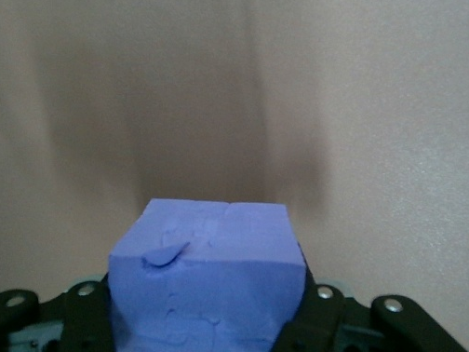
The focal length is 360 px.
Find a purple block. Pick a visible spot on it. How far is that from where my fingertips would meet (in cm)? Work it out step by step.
Where the fingertips would meet: at (215, 268), depth ≈ 16.4 cm
Purple block: at (207, 275), depth ≈ 11.1 cm
Ahead = object depth - fingertip depth = 11.1 - 16.4 = -5.3 cm
Right of the fingertips ≈ 0.1 cm
Down from the fingertips ≈ -1.8 cm
Total distance = sqrt(ahead^2 + right^2 + down^2) = sqrt((-5.3)^2 + 0.1^2 + (-1.8)^2) = 5.6 cm
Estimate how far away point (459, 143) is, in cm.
16.2
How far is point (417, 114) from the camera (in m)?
0.17
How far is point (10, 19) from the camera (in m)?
0.20
